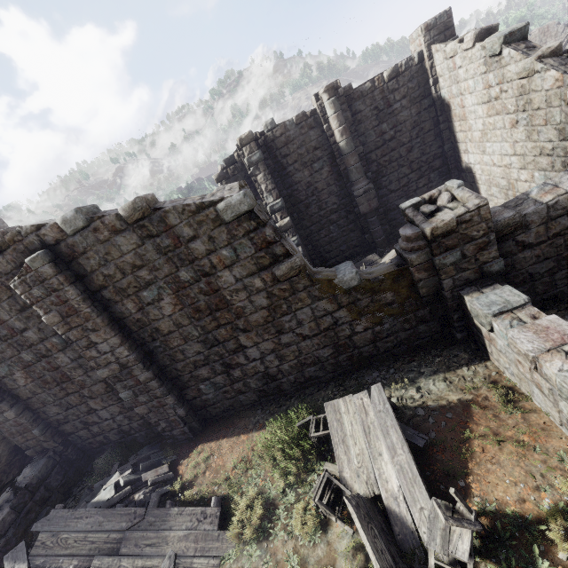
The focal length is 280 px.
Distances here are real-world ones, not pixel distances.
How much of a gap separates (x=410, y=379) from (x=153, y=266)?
705 cm

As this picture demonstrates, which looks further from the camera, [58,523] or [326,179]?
[326,179]

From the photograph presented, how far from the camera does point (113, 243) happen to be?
6.80 meters

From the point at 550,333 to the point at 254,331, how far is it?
6.12 m

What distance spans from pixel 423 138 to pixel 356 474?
14840mm

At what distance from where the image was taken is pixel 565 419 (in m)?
4.57

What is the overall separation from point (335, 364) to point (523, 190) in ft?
31.4

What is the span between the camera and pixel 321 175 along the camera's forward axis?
48.7 ft

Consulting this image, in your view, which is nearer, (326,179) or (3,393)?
(3,393)

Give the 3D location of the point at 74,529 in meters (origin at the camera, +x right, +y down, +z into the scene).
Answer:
(-4.54, 5.31, 6.14)

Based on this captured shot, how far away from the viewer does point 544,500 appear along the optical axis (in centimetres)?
412

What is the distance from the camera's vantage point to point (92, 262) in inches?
276

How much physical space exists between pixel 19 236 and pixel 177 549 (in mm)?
7746

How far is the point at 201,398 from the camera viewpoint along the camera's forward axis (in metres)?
8.94

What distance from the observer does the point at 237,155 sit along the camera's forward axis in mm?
14516

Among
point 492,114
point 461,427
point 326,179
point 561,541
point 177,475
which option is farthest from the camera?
point 326,179

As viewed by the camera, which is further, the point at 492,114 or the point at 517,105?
the point at 492,114

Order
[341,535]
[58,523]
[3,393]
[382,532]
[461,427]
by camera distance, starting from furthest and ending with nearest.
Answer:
1. [3,393]
2. [58,523]
3. [461,427]
4. [341,535]
5. [382,532]

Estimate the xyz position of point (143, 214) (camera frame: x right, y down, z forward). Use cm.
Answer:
(-318, -158, 643)

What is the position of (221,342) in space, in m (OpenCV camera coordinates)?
(-1.76, 1.64, 8.00)

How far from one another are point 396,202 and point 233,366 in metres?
12.3

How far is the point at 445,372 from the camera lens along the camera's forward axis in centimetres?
691

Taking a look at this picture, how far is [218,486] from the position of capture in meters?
7.05
